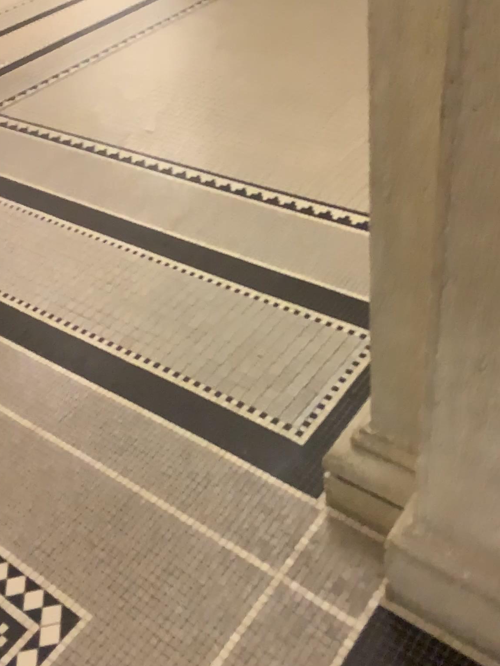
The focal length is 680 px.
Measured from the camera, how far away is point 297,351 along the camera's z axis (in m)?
2.02

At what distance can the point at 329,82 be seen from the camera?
11.5 feet

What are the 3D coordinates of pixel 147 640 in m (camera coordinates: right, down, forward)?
(-0.22, 0.65, 1.43)

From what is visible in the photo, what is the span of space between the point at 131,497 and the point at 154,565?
0.69 feet

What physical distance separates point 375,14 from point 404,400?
0.73 metres

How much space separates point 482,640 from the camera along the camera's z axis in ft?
4.26

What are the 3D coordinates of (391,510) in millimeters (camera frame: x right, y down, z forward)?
(310, 390, 1487)

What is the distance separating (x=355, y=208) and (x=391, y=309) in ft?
4.67

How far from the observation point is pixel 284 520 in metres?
1.61

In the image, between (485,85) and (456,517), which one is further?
(456,517)

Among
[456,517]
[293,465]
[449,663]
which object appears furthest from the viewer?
[293,465]

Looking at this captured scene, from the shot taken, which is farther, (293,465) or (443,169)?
(293,465)

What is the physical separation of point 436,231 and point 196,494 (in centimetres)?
108

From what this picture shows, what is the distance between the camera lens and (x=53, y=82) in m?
3.98

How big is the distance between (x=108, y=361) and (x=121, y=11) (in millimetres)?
3755

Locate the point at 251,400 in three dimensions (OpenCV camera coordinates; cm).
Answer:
(0, 19, 190)

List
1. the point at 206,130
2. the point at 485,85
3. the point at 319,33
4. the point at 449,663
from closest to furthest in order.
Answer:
the point at 485,85 < the point at 449,663 < the point at 206,130 < the point at 319,33

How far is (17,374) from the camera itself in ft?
6.95

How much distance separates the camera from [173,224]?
266 centimetres

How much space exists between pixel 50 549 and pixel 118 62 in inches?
130

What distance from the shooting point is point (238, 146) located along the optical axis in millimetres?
3059

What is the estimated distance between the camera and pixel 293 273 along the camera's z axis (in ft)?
7.59
